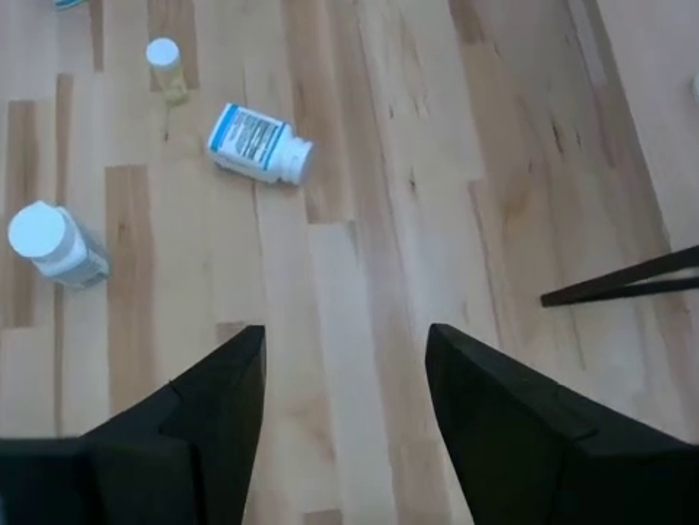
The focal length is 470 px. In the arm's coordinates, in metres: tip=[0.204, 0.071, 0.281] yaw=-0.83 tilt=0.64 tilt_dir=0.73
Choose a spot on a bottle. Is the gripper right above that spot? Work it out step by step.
Bottle: at (255, 145)
Spot straight below the gripper: (317, 385)
Error right in the picture ≈ -0.053 m
Error up in the picture ≈ 0.196 m
Picture right, in the arm's axes = (cos(yaw), sin(yaw)) = (cos(-0.83), sin(-0.83)) = (0.675, -0.738)
Picture up, in the arm's axes = (-sin(yaw), cos(yaw)) = (0.738, 0.675)
Move = error right × picture right + error up × picture up = -0.053 × (0.675, -0.738) + 0.196 × (0.738, 0.675) = (0.109, 0.171) m
Goal = tip + move = (0.204, 0.071) + (0.109, 0.171) = (0.313, 0.242) m
Length of the move = √(0.109² + 0.171²) = 0.203 m
Lined up (within 0.02 m)? 0.203 ≥ 0.02, so no
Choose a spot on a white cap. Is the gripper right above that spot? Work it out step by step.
White cap: at (41, 235)
Spot straight below the gripper: (317, 385)
Error right in the picture ≈ -0.194 m
Error up in the picture ≈ 0.098 m
Picture right, in the arm's axes = (cos(yaw), sin(yaw)) = (cos(-0.83), sin(-0.83)) = (0.675, -0.738)
Picture up, in the arm's axes = (-sin(yaw), cos(yaw)) = (0.738, 0.675)
Move = error right × picture right + error up × picture up = -0.194 × (0.675, -0.738) + 0.098 × (0.738, 0.675) = (-0.059, 0.209) m
Goal = tip + move = (0.204, 0.071) + (-0.059, 0.209) = (0.145, 0.280) m
Length of the move = √((-0.059)² + 0.209²) = 0.217 m
Lined up (within 0.02 m)? 0.217 ≥ 0.02, so no
